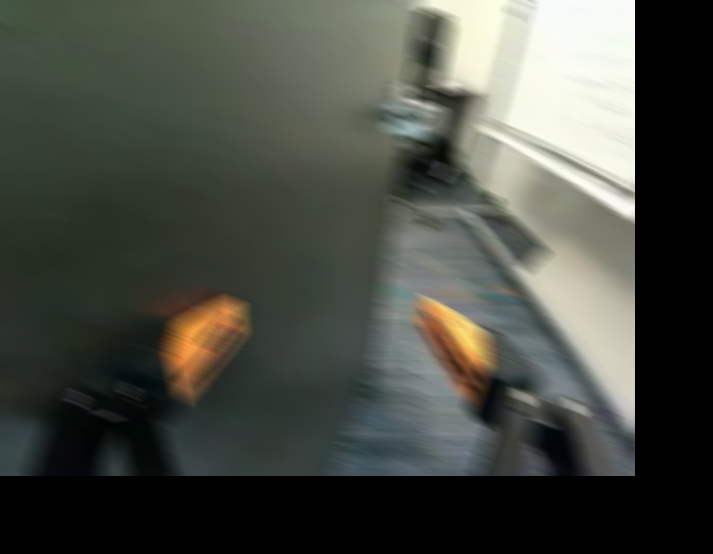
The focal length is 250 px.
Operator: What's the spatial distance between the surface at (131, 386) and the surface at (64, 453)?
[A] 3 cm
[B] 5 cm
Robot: [A]
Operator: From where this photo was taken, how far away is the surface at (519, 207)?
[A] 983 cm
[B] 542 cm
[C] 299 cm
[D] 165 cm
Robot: [D]
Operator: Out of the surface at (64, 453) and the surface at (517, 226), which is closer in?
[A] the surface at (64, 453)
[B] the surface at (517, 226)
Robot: [A]
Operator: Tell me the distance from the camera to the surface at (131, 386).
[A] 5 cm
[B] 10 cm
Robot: [B]
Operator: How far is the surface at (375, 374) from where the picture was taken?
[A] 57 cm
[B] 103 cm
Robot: [B]
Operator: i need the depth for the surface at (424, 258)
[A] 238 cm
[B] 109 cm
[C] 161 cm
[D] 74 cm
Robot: [C]
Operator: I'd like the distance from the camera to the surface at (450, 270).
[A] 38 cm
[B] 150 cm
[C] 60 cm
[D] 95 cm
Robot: [B]
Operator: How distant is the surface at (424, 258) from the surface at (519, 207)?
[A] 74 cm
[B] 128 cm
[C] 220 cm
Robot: [A]
